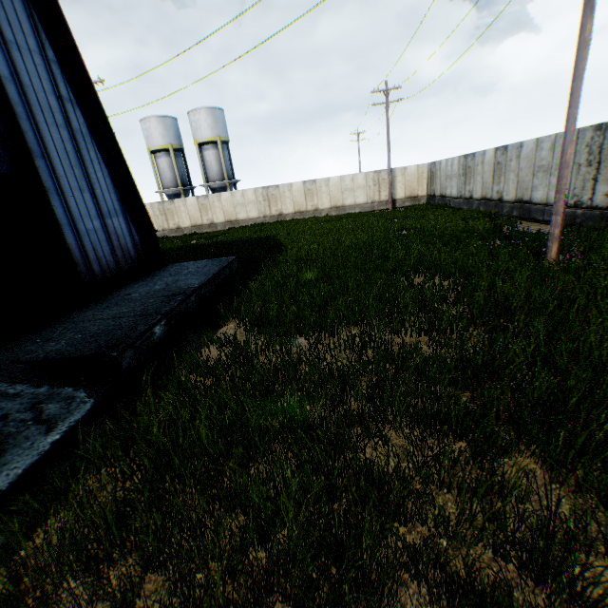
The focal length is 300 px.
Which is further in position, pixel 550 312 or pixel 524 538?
pixel 550 312

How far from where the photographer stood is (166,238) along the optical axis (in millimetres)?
30859

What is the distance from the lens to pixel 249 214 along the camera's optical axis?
31.3 meters

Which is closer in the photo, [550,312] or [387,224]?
[550,312]

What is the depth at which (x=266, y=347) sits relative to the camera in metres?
6.00

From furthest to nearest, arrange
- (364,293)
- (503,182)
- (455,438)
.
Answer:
1. (503,182)
2. (364,293)
3. (455,438)

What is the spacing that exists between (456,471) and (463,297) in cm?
456

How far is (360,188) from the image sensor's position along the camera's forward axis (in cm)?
2984

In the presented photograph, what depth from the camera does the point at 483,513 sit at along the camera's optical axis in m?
2.50

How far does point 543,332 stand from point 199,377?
571 centimetres

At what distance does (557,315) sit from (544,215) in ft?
39.7

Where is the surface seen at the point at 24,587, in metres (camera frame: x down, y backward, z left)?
(2.52, -2.70, 2.48)

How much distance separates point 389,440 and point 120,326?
606 cm

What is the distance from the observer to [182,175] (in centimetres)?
3706

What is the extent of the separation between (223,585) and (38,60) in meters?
12.7

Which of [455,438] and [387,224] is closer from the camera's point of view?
[455,438]

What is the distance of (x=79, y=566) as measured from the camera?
8.79ft

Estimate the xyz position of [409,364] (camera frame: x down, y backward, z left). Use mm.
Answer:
(926, -4668, -1626)

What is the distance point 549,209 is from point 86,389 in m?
18.0

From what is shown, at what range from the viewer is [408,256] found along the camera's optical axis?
34.4ft

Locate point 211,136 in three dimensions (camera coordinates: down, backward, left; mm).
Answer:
(-18822, -34125, 10397)

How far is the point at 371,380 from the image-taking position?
4418 millimetres

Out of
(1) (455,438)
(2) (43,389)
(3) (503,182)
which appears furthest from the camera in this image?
(3) (503,182)
